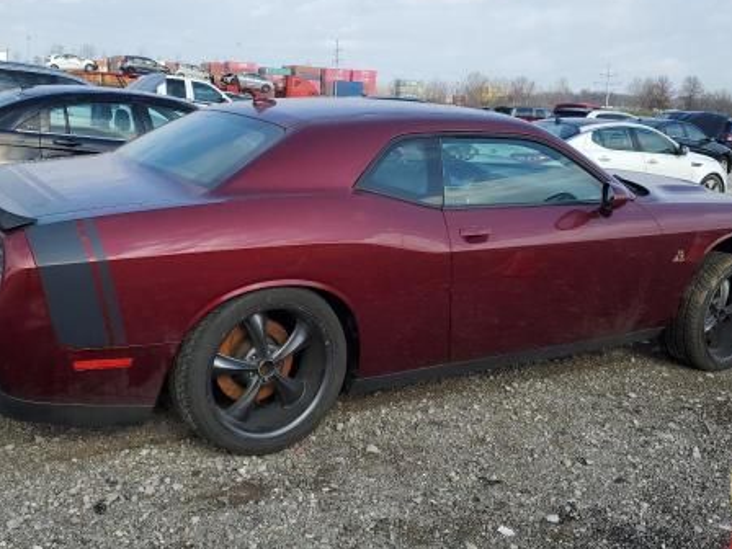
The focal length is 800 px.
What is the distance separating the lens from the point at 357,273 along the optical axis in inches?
134

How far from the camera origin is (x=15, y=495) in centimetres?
300

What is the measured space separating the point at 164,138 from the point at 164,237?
51.5 inches

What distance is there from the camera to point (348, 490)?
10.5ft

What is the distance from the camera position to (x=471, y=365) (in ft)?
12.8

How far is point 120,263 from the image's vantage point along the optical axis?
2.90 m

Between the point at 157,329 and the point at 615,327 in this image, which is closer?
the point at 157,329

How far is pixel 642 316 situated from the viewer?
448 cm

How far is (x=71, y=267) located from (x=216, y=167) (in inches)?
35.2

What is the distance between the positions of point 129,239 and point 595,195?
97.9 inches

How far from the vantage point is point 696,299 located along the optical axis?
462 centimetres

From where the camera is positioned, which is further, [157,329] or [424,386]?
[424,386]

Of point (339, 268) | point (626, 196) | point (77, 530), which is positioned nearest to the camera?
point (77, 530)

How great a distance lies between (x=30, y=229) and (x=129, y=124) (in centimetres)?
530

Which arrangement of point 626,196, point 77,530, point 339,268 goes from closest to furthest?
point 77,530
point 339,268
point 626,196

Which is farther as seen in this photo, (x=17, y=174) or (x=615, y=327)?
(x=615, y=327)

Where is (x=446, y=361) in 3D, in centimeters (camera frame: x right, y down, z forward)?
(39, 42, 381)

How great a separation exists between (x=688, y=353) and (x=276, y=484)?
8.92 ft

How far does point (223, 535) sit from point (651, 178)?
148 inches

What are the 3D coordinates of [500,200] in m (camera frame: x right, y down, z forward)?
(0.66, -0.36, 3.91)

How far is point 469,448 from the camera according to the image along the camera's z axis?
3.63 meters

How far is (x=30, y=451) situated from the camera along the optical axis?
3.32m

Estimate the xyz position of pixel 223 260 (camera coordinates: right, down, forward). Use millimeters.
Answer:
(-552, -54, 3079)
